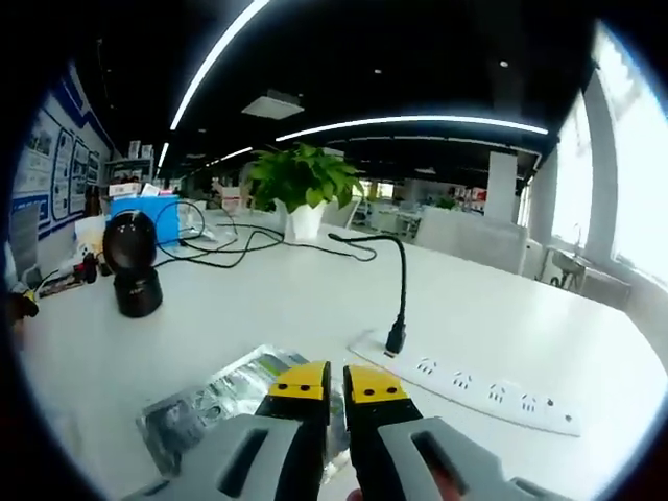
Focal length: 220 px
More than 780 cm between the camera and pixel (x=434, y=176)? no
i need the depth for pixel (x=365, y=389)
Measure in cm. 7.9
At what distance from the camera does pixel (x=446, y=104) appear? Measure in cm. 262.7
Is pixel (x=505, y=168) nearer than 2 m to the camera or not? no
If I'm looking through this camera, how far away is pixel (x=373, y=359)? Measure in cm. 21.0
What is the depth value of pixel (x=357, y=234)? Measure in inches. 34.3
